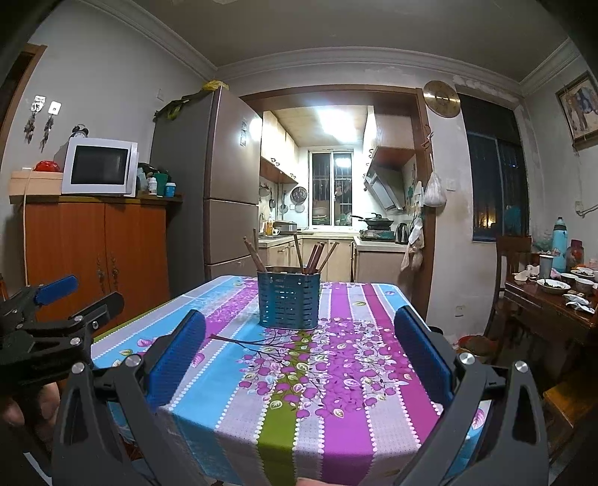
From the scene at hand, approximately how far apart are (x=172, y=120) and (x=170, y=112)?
68 millimetres

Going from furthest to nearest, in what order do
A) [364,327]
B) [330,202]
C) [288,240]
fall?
[330,202], [288,240], [364,327]

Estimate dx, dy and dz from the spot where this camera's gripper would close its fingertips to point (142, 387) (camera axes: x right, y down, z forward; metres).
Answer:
(-0.057, 0.013, -0.074)

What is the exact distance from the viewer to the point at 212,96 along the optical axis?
105.9 cm

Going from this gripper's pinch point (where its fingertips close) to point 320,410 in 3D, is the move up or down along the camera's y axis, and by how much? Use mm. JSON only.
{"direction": "down", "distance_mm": 192}

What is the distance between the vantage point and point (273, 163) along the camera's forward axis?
2.535m

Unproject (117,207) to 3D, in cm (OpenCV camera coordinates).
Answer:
(-80.8, -17.7, 76.9)

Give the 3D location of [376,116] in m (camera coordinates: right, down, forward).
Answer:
(0.676, -1.171, 1.725)

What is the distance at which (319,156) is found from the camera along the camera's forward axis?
12.402 ft

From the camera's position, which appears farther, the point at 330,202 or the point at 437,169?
the point at 330,202

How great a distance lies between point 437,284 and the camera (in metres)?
1.496

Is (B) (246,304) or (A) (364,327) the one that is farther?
(B) (246,304)

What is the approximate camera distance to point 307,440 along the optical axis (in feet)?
0.679

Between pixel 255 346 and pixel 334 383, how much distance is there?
0.189 m

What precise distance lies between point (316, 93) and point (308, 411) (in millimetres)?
1997

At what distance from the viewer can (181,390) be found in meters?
0.275

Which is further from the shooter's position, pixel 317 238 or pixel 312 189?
pixel 312 189

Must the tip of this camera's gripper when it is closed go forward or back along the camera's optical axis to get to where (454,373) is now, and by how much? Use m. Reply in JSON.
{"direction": "back", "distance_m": 0.069}

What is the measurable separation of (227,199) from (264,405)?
3.780ft

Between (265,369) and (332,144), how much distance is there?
381.9 cm

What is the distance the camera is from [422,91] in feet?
4.436

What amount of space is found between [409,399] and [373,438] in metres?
0.096

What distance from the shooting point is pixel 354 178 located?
3.698 metres

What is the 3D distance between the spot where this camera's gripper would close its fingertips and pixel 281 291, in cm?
39.1

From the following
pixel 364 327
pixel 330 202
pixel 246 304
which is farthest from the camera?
pixel 330 202

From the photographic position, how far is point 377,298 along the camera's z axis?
2.433 ft

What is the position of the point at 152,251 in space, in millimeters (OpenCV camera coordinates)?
(-757, 20, 1004)
